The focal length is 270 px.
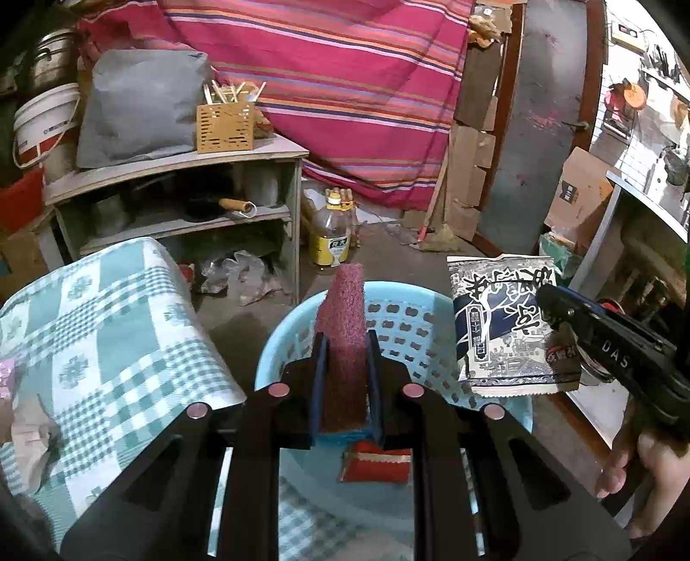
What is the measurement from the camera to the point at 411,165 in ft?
4.211

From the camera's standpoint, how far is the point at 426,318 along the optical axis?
30.6 cm

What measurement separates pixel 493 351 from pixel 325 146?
41.50 inches

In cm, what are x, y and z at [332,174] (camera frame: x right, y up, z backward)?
(-5.6, 45.5, -115.0)

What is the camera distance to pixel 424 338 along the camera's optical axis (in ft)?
1.042

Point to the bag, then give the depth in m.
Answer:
(500,327), 0.160 m

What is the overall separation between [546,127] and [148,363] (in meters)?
1.641

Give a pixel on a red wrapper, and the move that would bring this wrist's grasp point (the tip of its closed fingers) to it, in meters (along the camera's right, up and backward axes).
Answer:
[375, 465], offset (0.043, -0.228, -0.167)

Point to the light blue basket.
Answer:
[414,319]

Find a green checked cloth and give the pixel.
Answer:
(107,327)

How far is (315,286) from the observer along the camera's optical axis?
3.469 ft

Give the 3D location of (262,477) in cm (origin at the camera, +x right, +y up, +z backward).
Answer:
(-1.8, -4.4, -4.3)

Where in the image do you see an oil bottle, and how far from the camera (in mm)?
(334, 233), 1051 mm

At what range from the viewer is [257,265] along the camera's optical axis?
0.885m

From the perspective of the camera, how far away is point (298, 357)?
255 mm

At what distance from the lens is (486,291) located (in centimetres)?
17.7

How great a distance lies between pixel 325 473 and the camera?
29.8cm

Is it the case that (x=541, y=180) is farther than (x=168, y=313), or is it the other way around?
(x=541, y=180)

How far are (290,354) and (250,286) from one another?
2.367 ft

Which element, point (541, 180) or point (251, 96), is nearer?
point (251, 96)

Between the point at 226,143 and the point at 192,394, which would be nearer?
the point at 192,394

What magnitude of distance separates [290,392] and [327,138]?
109.6cm

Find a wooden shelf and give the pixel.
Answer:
[172,173]
